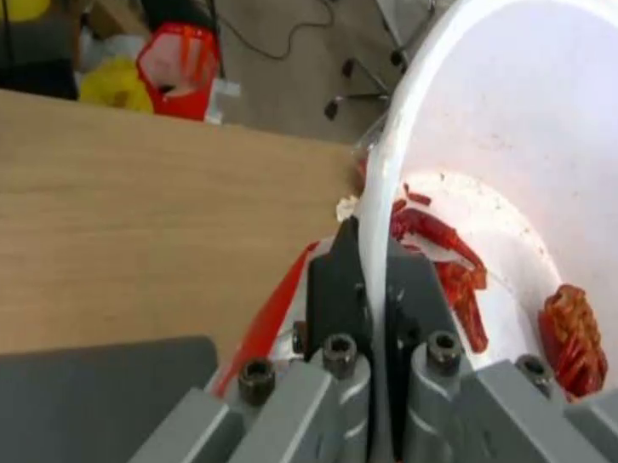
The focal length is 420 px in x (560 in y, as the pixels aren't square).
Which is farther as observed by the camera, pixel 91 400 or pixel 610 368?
pixel 91 400

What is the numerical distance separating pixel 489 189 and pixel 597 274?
0.067m

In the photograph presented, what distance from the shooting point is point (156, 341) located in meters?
0.459

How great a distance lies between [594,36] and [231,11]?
90.57 inches

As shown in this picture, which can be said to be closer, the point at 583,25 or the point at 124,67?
the point at 583,25

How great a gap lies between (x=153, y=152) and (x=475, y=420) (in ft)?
1.852

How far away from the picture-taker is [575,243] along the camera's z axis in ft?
0.716

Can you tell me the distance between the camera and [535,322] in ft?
0.687

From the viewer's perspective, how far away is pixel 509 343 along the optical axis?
19.9cm

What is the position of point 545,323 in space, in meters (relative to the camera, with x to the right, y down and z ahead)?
(0.122, 0.036, 0.205)

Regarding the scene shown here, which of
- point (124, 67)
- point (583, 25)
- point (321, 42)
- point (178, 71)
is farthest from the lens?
point (321, 42)

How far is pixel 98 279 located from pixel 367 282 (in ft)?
1.411

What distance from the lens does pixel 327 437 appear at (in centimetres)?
8.5

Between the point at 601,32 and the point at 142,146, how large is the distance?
1.760 ft

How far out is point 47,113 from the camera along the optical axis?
53.5cm

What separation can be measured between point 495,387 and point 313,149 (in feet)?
2.161

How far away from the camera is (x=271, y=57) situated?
7.308 ft

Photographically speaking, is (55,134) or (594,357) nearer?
(594,357)

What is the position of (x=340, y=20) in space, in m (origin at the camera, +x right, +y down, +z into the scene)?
(0.216, -1.048, 2.753)

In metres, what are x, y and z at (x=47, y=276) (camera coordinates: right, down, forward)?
(-0.278, 0.036, 0.444)

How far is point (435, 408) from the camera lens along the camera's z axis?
9.0 cm

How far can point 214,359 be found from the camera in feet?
1.564

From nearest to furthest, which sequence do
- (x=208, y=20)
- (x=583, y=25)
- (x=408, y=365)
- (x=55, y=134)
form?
(x=408, y=365)
(x=583, y=25)
(x=55, y=134)
(x=208, y=20)
